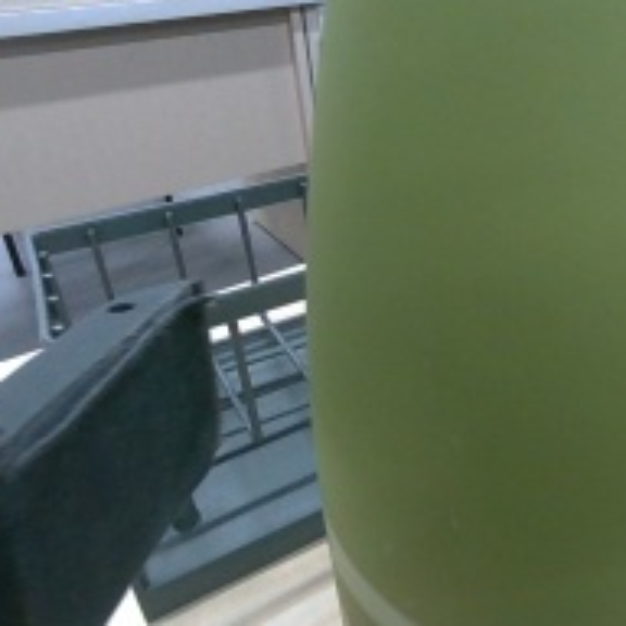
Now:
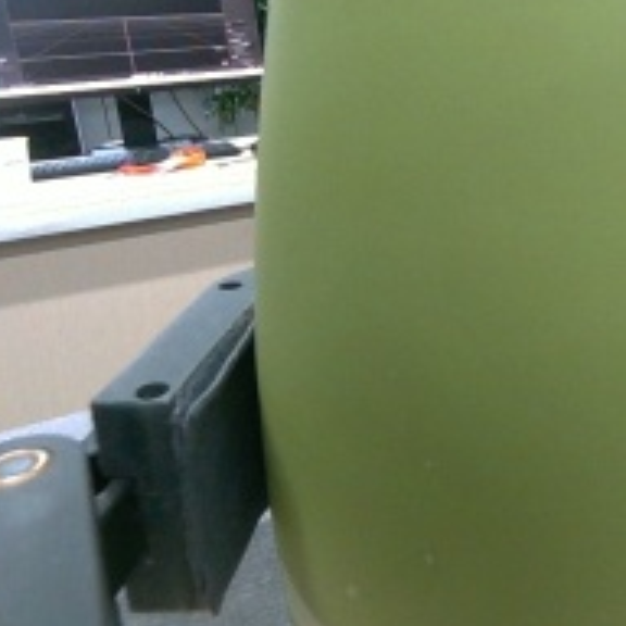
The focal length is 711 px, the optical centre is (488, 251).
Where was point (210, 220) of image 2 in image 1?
[89, 42]
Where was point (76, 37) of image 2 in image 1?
out of view
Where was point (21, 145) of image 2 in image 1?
out of view
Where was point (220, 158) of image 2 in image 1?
out of view
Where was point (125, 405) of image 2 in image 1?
on the gripper
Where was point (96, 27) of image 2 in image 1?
out of view
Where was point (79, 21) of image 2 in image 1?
out of view
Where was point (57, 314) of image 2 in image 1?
out of view
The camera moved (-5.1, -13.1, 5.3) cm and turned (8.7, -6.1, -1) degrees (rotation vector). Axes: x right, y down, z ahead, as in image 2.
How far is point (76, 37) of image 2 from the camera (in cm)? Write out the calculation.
In image 1: out of view, so can't triangulate
Depth by eye ~ 150.1 cm
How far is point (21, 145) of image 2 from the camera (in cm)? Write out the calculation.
In image 1: out of view, so can't triangulate
Depth by eye ~ 124.7 cm
